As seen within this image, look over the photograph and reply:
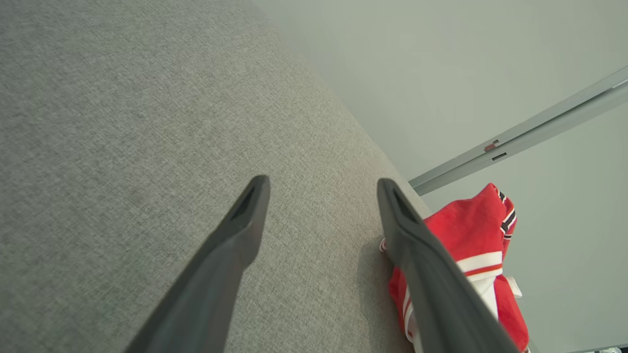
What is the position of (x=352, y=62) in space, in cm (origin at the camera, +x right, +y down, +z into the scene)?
(8.0, -23.9, 56.2)

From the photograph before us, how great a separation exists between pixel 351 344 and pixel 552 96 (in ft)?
2.155

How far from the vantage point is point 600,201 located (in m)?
0.610

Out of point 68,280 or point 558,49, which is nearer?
point 68,280

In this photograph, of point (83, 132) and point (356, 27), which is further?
point (356, 27)

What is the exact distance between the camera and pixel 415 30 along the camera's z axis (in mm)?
504

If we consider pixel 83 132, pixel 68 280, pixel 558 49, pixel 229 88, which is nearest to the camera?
pixel 68 280

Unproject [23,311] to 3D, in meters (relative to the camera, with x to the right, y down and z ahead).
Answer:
(-0.100, 0.047, 0.087)

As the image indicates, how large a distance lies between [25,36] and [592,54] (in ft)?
2.532

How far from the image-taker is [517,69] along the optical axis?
520mm

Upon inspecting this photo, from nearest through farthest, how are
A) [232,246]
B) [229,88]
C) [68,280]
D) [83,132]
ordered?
[232,246]
[68,280]
[83,132]
[229,88]

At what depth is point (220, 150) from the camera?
0.174 m

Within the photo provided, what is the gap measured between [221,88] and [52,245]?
0.460 feet

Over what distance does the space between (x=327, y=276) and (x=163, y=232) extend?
0.109m

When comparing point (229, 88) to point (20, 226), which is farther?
point (229, 88)

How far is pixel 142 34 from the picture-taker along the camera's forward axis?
0.566 feet

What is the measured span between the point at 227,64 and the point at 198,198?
0.410ft

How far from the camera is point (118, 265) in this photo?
0.112 m

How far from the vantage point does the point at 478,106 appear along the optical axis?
583 mm

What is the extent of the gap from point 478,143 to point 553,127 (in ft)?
0.488

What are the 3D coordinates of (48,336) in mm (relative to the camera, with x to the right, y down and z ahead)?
(-93, 56, 89)

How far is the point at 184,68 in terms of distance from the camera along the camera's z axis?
0.184 m

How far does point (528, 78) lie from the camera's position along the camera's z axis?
1.731ft
